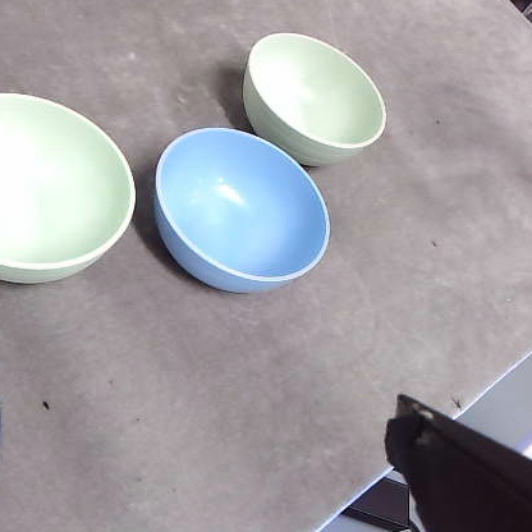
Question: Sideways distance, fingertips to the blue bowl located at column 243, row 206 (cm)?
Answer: right: 4 centimeters

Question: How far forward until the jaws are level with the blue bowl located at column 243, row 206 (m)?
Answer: about 0.36 meters

